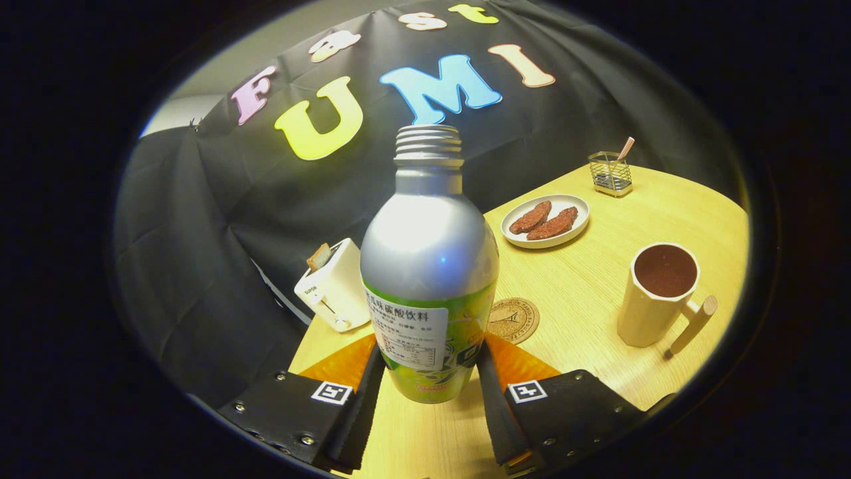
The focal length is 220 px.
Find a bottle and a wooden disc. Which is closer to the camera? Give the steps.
Bottle: pixel (429, 255), depth: about 7.6 cm
Wooden disc: pixel (515, 318), depth: about 27.3 cm
Depths: 7.6 < 27.3
Answer: bottle
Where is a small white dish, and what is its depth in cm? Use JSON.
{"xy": [562, 201], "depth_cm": 45.9}
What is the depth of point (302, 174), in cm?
54.4
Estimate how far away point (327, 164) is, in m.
0.547
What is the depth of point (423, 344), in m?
0.090
